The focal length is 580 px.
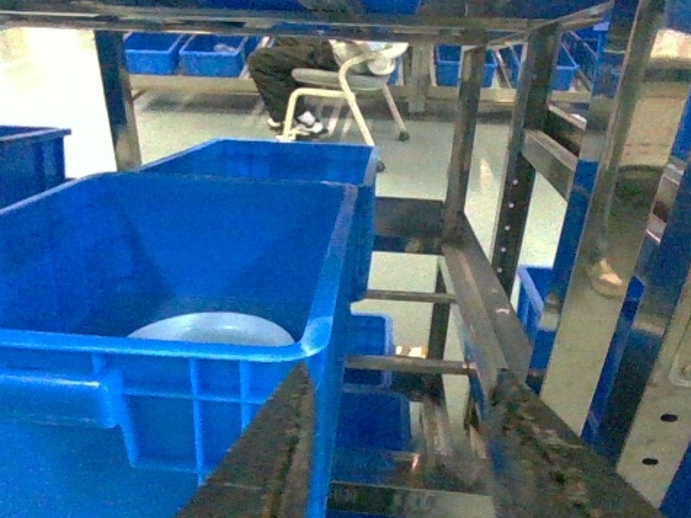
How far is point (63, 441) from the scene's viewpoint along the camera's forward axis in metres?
0.331

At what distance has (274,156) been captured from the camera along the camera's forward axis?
115.6 centimetres

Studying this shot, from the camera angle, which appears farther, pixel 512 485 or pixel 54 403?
pixel 54 403

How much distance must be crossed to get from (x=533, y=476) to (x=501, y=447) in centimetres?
1.1

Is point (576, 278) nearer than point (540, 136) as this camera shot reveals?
Yes

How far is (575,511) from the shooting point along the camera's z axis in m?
0.068

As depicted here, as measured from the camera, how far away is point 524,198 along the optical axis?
109.3 cm

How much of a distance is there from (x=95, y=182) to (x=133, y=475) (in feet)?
1.475

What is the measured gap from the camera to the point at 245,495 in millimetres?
69

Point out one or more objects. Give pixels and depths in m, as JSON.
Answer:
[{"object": "blue tray", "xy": [220, 399], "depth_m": 0.310}]

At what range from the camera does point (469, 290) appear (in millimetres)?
872

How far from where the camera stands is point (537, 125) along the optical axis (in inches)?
40.07

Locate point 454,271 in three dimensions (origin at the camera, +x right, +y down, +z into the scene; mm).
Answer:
(181, 20, 964)

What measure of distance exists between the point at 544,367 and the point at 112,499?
0.967 feet

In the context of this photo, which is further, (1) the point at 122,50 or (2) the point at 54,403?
(1) the point at 122,50

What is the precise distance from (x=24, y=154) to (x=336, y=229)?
0.791 metres

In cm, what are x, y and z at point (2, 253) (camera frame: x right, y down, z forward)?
(-31.4, -0.5, 53.0)

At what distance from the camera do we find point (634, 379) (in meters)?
0.441
